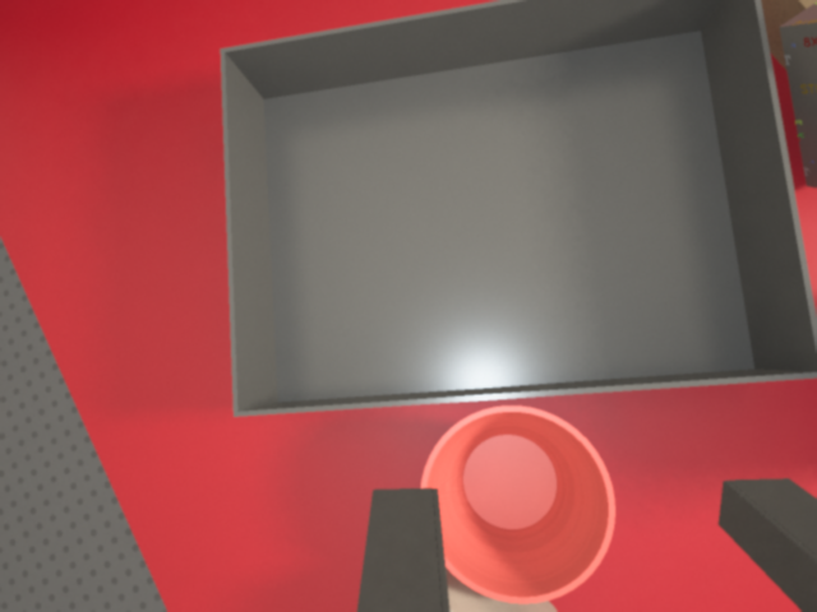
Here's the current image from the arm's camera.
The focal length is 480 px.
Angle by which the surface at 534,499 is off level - 0°
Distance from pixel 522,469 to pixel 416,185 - 18.0 centimetres
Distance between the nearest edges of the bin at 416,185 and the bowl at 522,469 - 0.4 centimetres
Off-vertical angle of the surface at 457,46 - 0°
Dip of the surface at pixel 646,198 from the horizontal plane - 0°
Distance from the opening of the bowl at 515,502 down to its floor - 3.9 centimetres
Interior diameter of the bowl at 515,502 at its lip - 8.7 centimetres
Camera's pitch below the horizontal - 80°
